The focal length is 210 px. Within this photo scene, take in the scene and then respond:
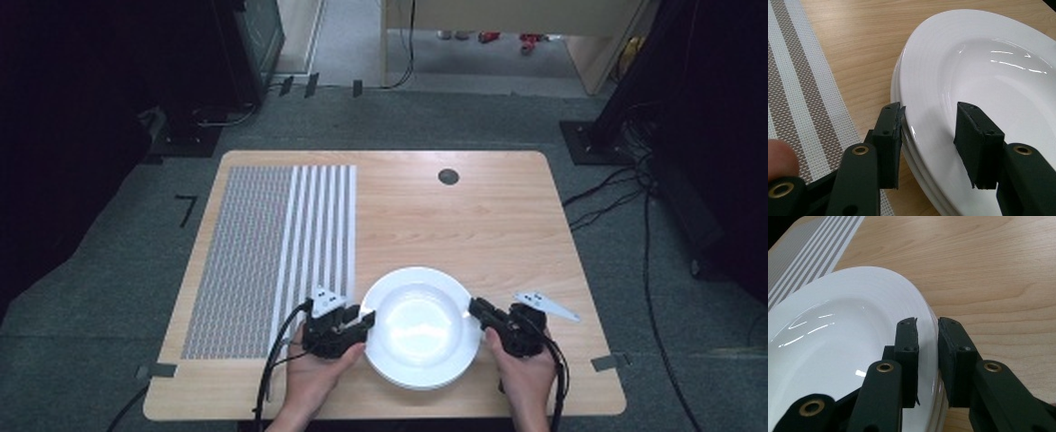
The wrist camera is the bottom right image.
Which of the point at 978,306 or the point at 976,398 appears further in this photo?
the point at 978,306

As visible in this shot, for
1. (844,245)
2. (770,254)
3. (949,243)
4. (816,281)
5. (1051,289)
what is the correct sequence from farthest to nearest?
(770,254) → (844,245) → (949,243) → (816,281) → (1051,289)

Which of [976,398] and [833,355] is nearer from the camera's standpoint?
[976,398]

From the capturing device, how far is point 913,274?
23.4cm

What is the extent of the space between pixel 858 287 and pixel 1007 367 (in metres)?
0.139

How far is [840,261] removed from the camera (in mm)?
327

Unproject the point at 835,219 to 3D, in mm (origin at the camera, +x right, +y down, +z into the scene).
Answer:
(-174, -236, 461)

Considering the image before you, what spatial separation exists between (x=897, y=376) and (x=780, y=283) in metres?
0.409

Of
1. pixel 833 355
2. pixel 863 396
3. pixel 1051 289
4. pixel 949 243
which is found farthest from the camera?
pixel 949 243

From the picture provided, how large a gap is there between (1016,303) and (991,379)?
0.388 ft

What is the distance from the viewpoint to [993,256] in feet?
0.653

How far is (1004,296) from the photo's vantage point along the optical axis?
0.169 m

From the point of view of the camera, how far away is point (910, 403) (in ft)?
0.251

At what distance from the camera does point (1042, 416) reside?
5.0 centimetres

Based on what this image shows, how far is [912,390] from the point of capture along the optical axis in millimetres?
76

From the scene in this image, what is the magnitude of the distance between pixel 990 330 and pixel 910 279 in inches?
4.31

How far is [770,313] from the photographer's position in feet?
0.676

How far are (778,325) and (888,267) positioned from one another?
0.459 feet

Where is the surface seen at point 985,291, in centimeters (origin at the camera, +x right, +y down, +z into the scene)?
(6.4, -2.8, 18.0)

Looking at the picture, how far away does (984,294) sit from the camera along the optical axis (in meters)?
0.179

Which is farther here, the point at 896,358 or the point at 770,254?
the point at 770,254

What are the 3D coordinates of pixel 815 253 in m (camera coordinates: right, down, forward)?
(-0.187, -0.136, 0.394)

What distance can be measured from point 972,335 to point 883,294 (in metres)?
0.076
